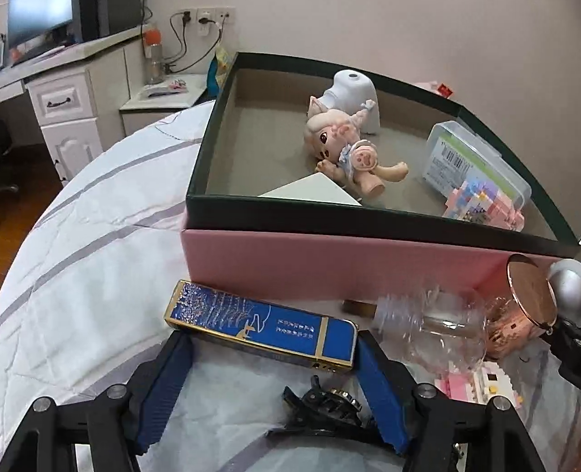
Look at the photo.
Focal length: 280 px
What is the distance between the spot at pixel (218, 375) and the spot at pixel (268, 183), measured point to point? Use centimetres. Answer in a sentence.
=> As the crow flies, the spot at pixel (218, 375) to the spot at pixel (268, 183) is 12.1 cm.
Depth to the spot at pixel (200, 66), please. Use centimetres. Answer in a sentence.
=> Looking through the camera, the spot at pixel (200, 66) is about 106.6 cm away.
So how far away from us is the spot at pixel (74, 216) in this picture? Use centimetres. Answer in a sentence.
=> The depth of the spot at pixel (74, 216) is 13.7 cm.
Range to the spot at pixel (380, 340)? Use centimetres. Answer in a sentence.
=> The scene depth at the spot at pixel (380, 340) is 12.1 cm.
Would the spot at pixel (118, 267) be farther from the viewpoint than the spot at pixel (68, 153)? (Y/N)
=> N
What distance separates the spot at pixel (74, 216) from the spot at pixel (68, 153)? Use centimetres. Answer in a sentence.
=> The distance from the spot at pixel (74, 216) to the spot at pixel (68, 153) is 100.0 cm.
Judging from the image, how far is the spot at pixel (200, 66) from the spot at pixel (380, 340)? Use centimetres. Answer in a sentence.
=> In the real scene, the spot at pixel (200, 66) and the spot at pixel (380, 340) are separated by 133.1 cm, point to point.
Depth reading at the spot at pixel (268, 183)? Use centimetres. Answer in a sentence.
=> The camera is separated from the spot at pixel (268, 183) by 18.0 cm.
